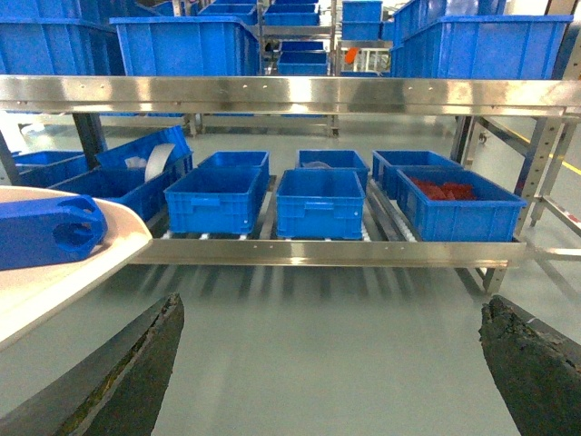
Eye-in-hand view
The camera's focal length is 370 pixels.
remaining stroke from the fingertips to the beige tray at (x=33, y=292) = 11.8 centimetres
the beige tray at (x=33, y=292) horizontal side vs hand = Left
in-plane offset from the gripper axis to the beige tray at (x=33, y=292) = 19.9 centimetres left and 10.0 centimetres down
